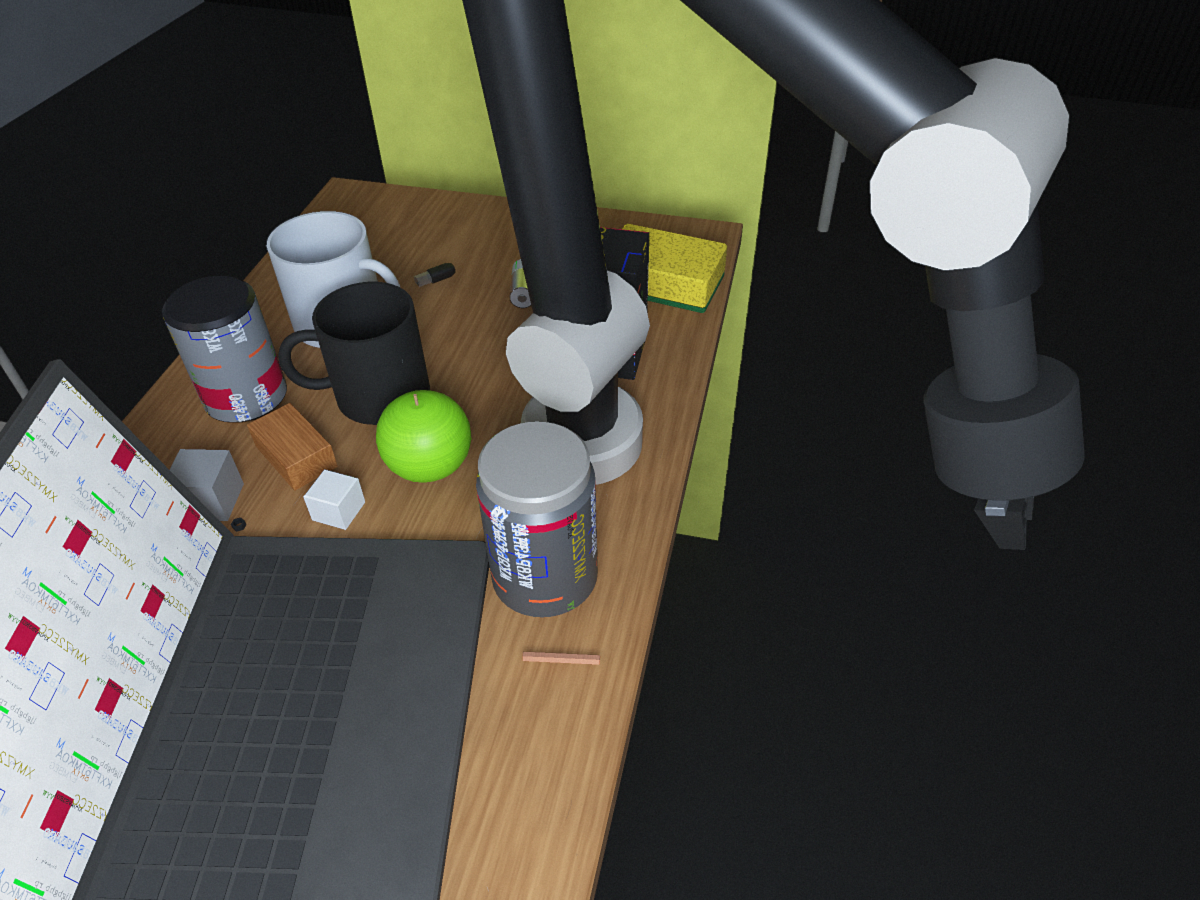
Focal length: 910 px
From the block at (210, 478) to the sponge at (683, 269) it is 47.2cm.
The depth at the sponge at (683, 269) is 89.0cm.
Comparing how far the block at (210, 478) and the laptop at (214, 684) are from the camera, the farther is the block.
Along the camera's viewing axis, point (855, 719) is 141.2cm out.
The depth of point (228, 3) is 355.7cm.
The depth of point (324, 657) is 62.0cm.
From the lens, point (178, 614) is about 62.6cm away.
